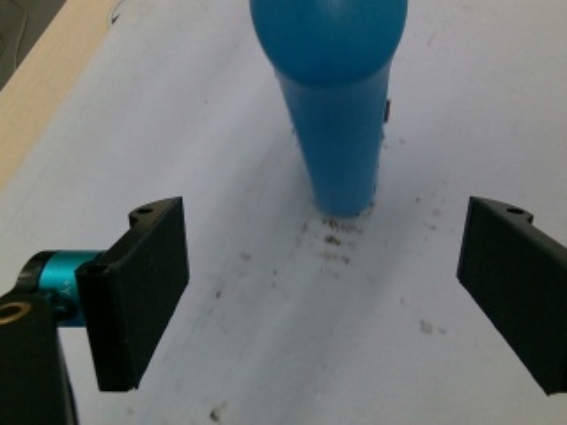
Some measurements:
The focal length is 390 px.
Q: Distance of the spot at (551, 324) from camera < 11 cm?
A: yes
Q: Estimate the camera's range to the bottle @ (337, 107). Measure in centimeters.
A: 13 cm
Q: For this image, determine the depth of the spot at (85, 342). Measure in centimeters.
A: 27 cm
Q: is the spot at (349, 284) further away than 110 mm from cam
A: yes
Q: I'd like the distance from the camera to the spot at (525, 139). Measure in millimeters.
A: 262 mm
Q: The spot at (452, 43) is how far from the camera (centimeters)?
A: 29 cm
